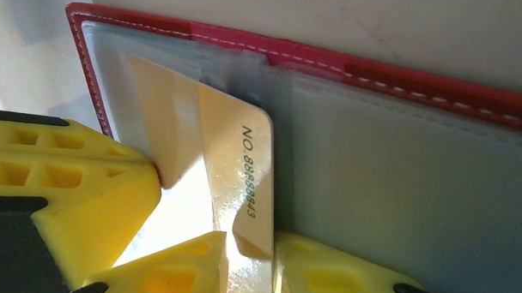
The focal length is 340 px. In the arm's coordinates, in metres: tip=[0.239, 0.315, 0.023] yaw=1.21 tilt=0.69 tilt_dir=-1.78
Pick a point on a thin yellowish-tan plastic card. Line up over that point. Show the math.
Thin yellowish-tan plastic card: pixel (221, 144)
Spot straight below the gripper: (250, 247)
Gap right in the picture ≈ -0.010 m
Gap up in the picture ≈ 0.032 m
Picture right, in the arm's axes = (cos(yaw), sin(yaw)) = (cos(1.21), sin(1.21)) = (0.353, 0.936)
Picture up, in the arm's axes = (-sin(yaw), cos(yaw)) = (-0.936, 0.353)
Move = gap right · picture right + gap up · picture up = -0.010 · (0.353, 0.936) + 0.032 · (-0.936, 0.353) = (-0.033, 0.002) m
New position = tip + move = (0.239, 0.315) + (-0.033, 0.002) = (0.206, 0.317) m
Length of the move = √((-0.033)² + 0.002²) = 0.033 m
Lined up already (within 0.02 m)? 0.033 ≥ 0.02, so no
